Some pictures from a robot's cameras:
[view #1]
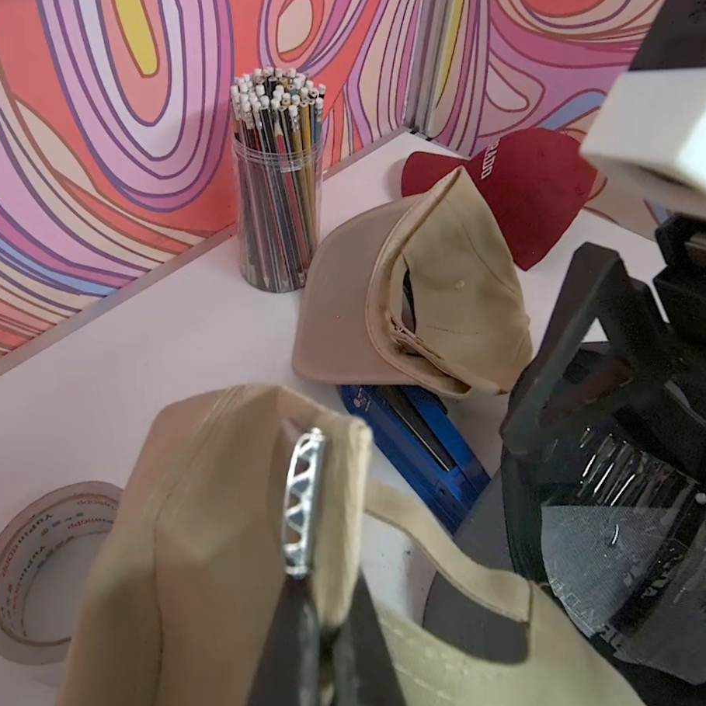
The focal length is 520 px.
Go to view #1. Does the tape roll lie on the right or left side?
left
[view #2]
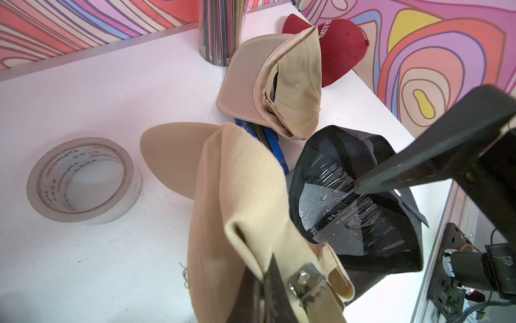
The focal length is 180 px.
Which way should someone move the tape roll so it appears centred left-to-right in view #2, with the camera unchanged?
right
